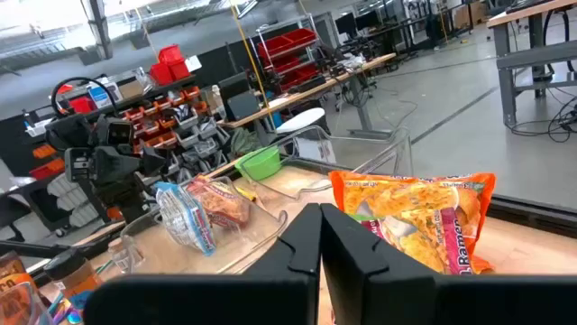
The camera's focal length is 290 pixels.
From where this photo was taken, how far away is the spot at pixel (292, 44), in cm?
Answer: About 279.4 centimeters from the camera.
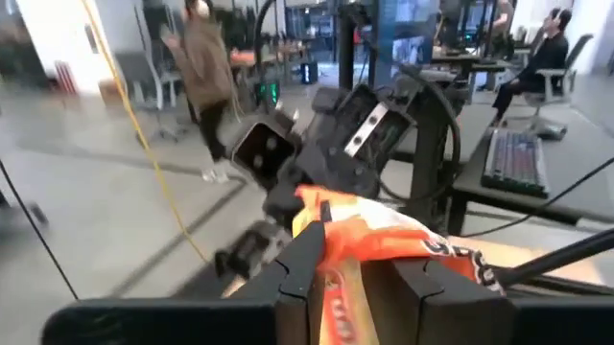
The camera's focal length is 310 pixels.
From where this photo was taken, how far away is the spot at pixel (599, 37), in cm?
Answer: About 400.9 centimeters from the camera.
